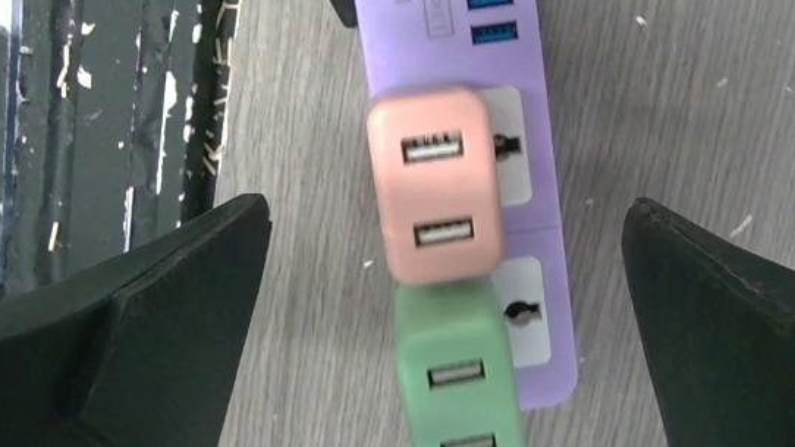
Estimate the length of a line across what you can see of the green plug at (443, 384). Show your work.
Real size ≈ 2.5 cm
Opposite edges: (400, 392), (513, 372)
Size in pixels = √((513 - 400)² + (392 - 372)²) = 115 px
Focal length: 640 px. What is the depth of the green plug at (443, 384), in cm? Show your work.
Depth = focal length · real size / size in pixels = 640 · 2.5 / 115 = 13.9 cm
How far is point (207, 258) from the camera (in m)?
0.114
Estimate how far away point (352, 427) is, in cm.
22.5
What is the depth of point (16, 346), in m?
0.066
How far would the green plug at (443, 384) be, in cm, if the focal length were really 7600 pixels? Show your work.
Depth = focal length · real size / size in pixels = 7600 · 2.5 / 115 = 165.2 cm
